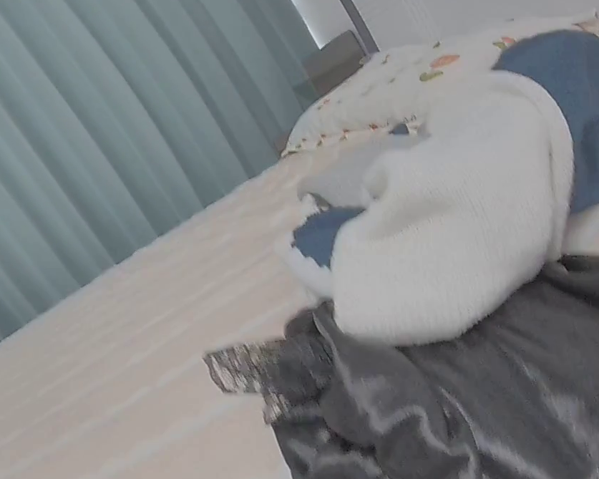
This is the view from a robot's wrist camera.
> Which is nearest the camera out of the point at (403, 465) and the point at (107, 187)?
The point at (403, 465).
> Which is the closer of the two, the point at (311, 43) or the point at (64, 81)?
The point at (64, 81).
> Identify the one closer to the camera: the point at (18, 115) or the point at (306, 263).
The point at (306, 263).
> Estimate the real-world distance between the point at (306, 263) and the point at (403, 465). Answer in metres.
Approx. 0.132 m.
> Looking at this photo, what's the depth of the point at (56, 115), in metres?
Approx. 1.126 m.
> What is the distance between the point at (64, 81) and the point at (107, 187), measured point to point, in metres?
Approx. 0.421 m.
